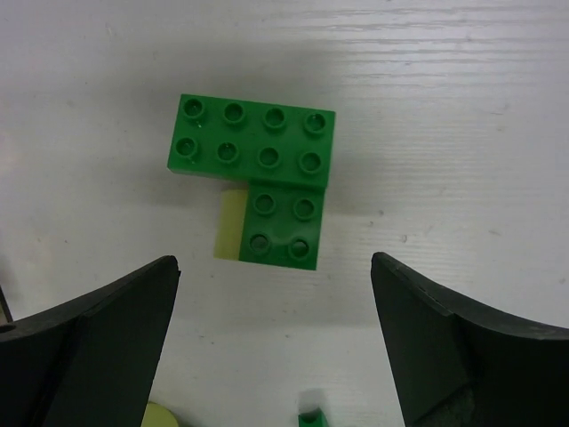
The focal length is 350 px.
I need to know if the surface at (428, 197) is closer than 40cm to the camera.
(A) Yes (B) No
A
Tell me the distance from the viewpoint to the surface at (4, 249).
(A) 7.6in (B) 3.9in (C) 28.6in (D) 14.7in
A
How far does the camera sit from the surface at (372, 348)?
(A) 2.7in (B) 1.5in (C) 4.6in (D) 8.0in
D
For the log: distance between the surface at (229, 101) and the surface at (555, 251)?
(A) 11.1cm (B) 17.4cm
B
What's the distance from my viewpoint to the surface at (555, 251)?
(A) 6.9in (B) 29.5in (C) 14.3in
A
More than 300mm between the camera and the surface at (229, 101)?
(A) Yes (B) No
B
